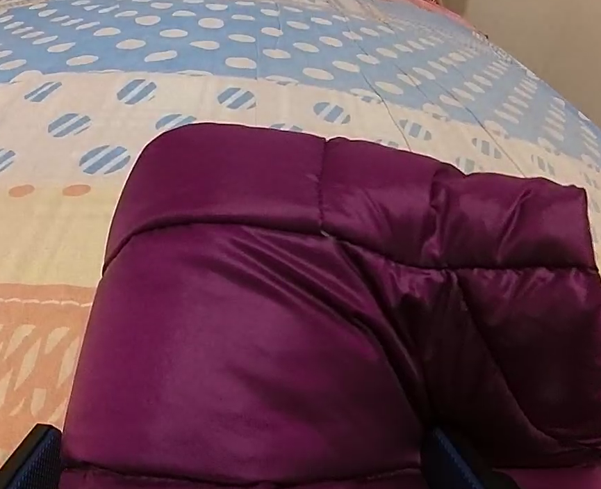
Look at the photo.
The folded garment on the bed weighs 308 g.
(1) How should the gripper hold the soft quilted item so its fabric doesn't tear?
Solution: Gently, without sharp pinching or tugging
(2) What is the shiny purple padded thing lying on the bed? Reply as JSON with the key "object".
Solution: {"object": "puffer jacket"}
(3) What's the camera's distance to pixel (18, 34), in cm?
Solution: About 39.4cm from the camera.
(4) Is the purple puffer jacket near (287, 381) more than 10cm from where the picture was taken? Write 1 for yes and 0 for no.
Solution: 0
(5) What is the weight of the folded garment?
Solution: 308 g
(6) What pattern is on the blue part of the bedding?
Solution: White or cream dots
